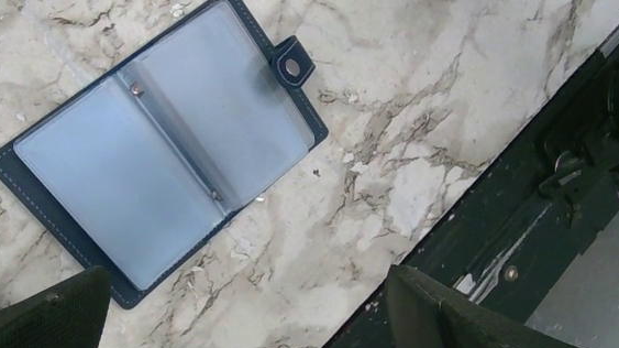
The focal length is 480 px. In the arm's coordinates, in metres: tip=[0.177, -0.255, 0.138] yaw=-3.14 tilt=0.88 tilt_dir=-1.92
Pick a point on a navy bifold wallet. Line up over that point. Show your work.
Navy bifold wallet: at (144, 162)
Where the gripper would land: (169, 238)
Error right in the image: about -0.013 m
Error up in the image: about 0.041 m
Image right, in the arm's axes = (cos(yaw), sin(yaw)) = (cos(-3.14), sin(-3.14)) = (-1.000, -0.002)
Image up, in the arm's axes = (-sin(yaw), cos(yaw)) = (0.002, -1.000)
Move = error right * image right + error up * image up = -0.013 * (-1.000, -0.002) + 0.041 * (0.002, -1.000) = (0.013, -0.041) m
Target = tip + move = (0.177, -0.255) + (0.013, -0.041) = (0.190, -0.296) m
Distance to move = sqrt(0.013^2 + (-0.041)^2) = 0.043 m
Lined up to begin with (within 0.02 m)? 0.043 >= 0.02, so no
